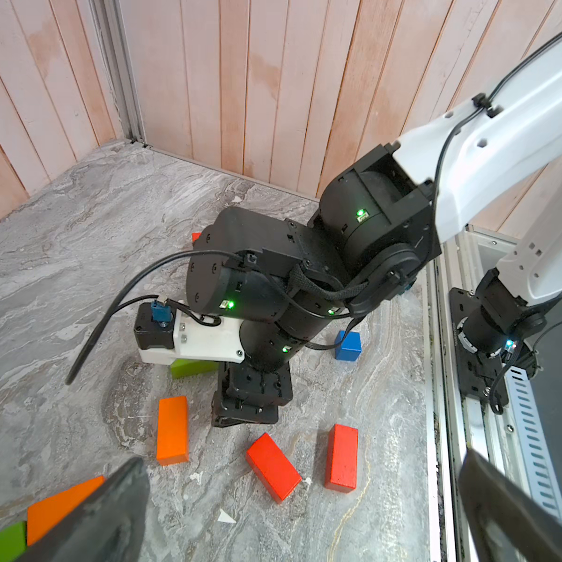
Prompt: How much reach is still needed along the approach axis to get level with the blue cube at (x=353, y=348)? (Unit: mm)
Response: roughly 290 millimeters

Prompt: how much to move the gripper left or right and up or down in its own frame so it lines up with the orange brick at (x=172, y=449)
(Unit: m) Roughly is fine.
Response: left: 0.13 meters, then down: 0.20 meters

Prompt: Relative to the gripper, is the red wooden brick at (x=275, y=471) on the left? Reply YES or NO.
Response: YES

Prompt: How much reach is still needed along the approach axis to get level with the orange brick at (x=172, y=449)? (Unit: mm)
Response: roughly 156 millimeters

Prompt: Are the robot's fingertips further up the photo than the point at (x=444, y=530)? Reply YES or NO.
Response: YES

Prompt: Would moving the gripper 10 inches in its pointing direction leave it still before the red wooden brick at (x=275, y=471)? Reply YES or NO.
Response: NO

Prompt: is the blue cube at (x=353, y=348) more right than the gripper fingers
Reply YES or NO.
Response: YES

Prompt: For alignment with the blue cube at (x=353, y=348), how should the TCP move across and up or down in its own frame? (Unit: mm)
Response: right: 70 millimeters, then down: 180 millimeters

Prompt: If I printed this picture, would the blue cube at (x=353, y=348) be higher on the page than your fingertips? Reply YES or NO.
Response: YES

